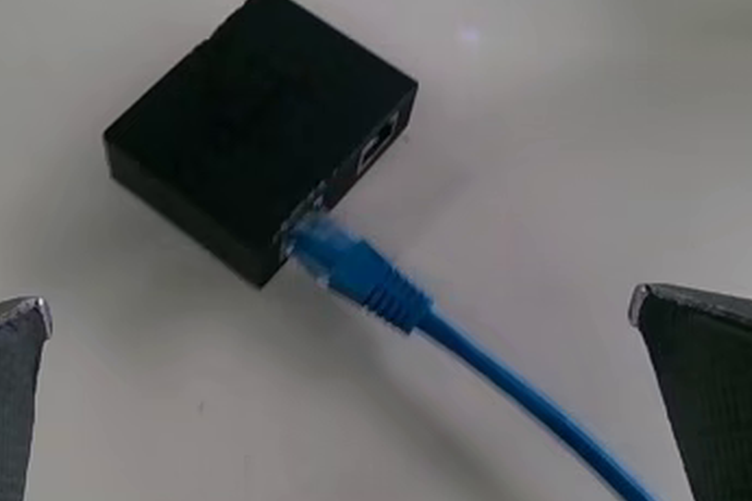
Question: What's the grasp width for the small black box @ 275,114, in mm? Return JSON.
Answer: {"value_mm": 59}

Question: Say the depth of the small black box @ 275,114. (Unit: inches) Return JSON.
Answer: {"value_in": 7.6}

